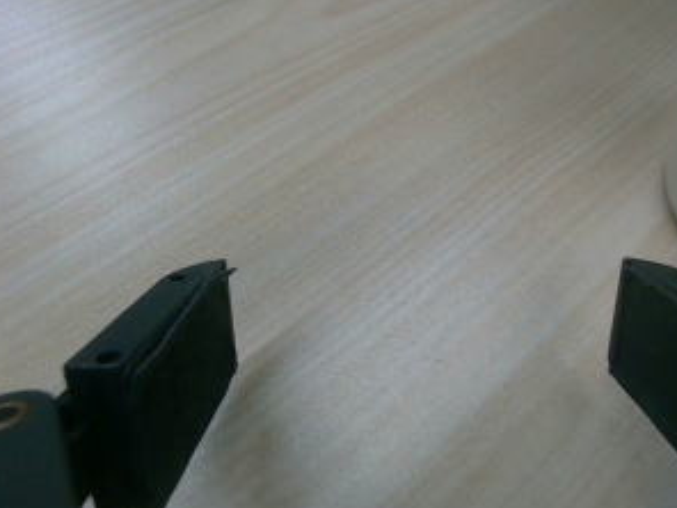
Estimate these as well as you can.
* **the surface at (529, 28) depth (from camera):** 0.176 m
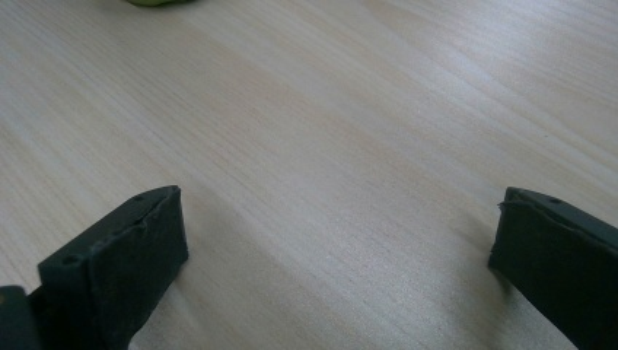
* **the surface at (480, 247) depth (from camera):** 0.099 m
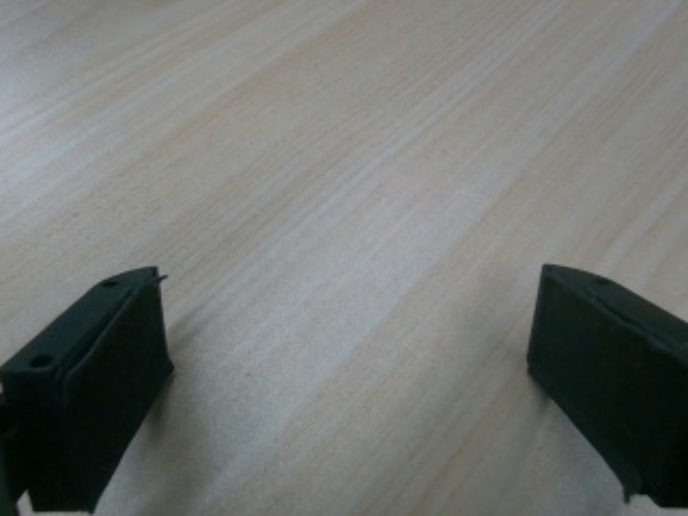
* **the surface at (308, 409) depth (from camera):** 0.099 m
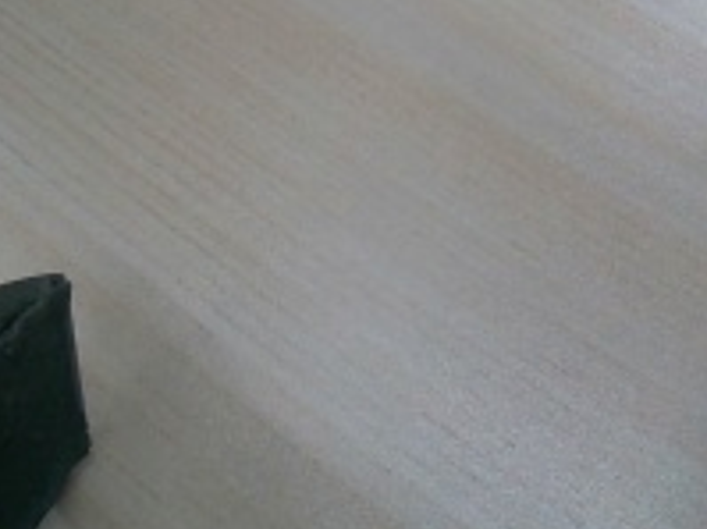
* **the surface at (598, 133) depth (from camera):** 0.118 m
